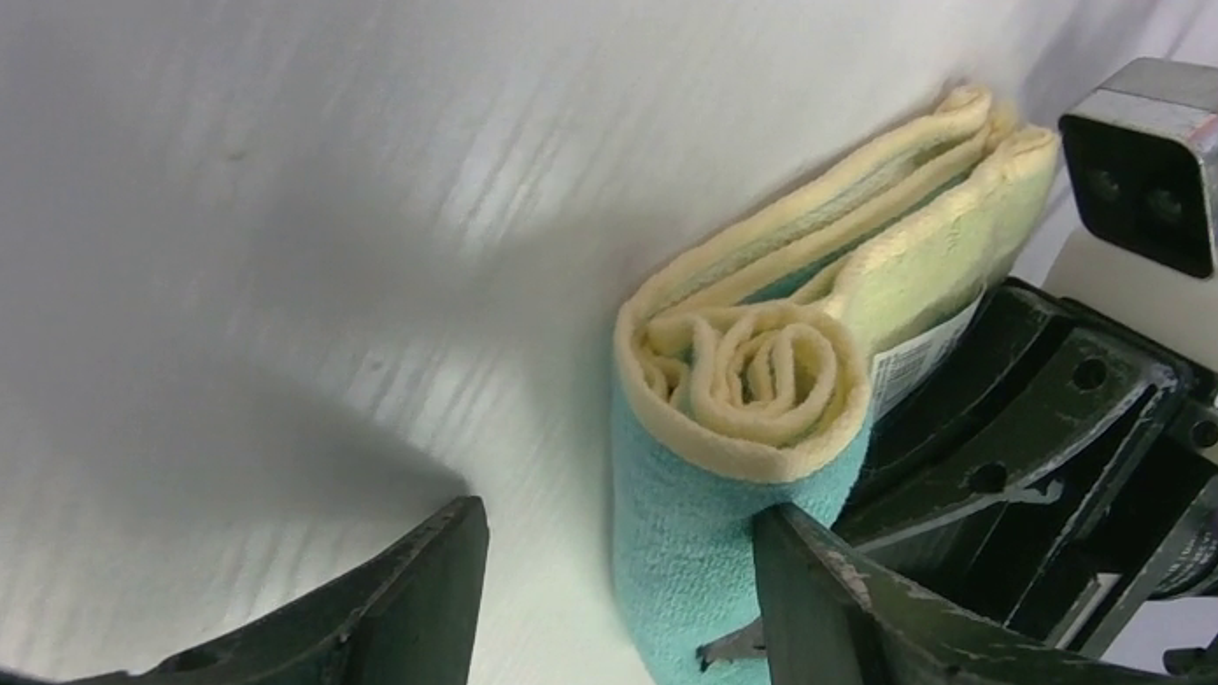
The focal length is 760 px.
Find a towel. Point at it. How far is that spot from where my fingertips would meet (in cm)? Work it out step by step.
Where the fingertips would meet: at (615, 507), depth ≈ 14.9 cm
Towel: at (754, 326), depth ≈ 14.1 cm
Ahead = object depth - fingertip depth = 14.1 - 14.9 = -0.8 cm
Right of the fingertips ≈ 2.6 cm
Down from the fingertips ≈ -3.5 cm
Straight-line distance = √(ahead² + right² + down²) = √((-0.8)² + 2.6² + (-3.5)²) = 4.4 cm
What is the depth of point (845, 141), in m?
0.16
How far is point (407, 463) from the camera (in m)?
0.13
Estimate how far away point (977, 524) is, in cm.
19.7
